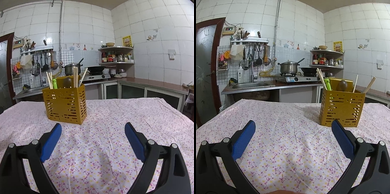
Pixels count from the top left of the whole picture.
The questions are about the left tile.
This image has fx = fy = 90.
### Determine the distance from the yellow slotted utensil holder near (66, 103) to the green-handled utensil near (54, 84).
12.3 centimeters

### How far does the dark rounded handle near (67, 82) lie from the point of view of this shot?
35.5 centimeters

### Length of the straight line joining the dark rounded handle near (67, 82) and the cloth near (137, 113)?
31.4 centimeters

### Distance, pixel (42, 122) to pixel (113, 21)?
265.5 centimeters

### What is the true 3D distance from pixel (85, 121) to pixel (63, 43)?
160.8 centimeters

### Tell me the distance from the camera to pixel (42, 122).
30.9 centimeters

### Which has the larger depth value, the cloth near (137, 113) or the yellow slotted utensil holder near (66, 103)?
The cloth

